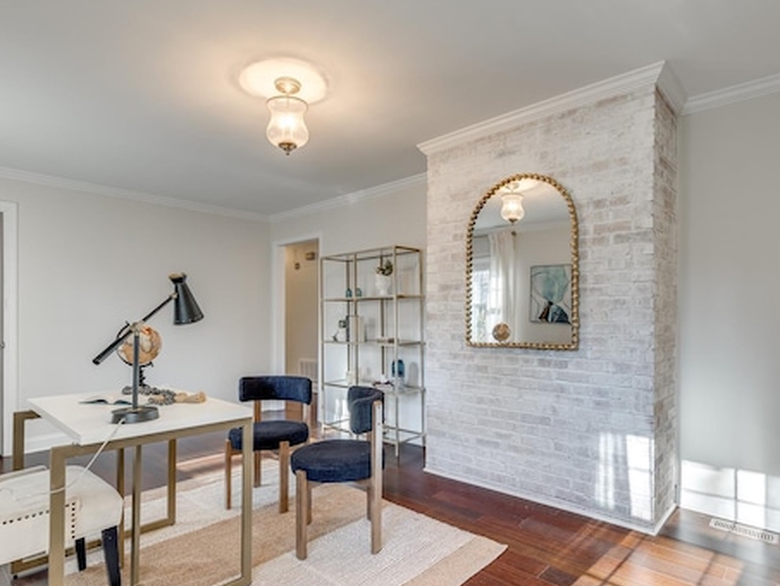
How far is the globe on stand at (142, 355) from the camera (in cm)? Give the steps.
Edges: (146, 323), (141, 392)
Real size ≈ 29.5 cm
Apparent size = √((146 - 141)² + (392 - 323)²) = 69 px
Focal length ≈ 470 px
Distance from the camera = focal length × real size / apparent size = 470 × 29.5 / 69 = 200.9 cm
